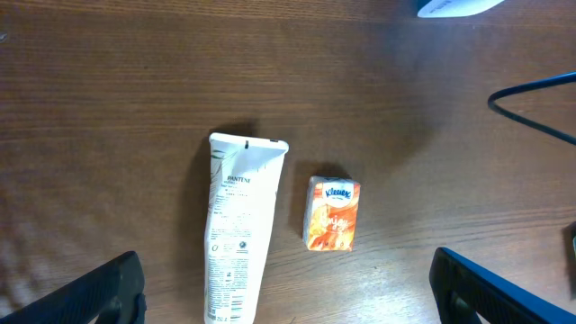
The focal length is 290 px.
How far must I translate sideways so my jaws align with the white tube at pixel (247, 161)?

left 4 cm

Would the white tube at pixel (247, 161) remain out ahead of the end effector after it moves 7.1 cm forward? (yes/no)

yes

how far forward must the claw go to be level with the small orange carton at pixel (333, 192)

18 cm

What's the lateral misalignment of the small orange carton at pixel (333, 192) relative to the jaws?

right 5 cm

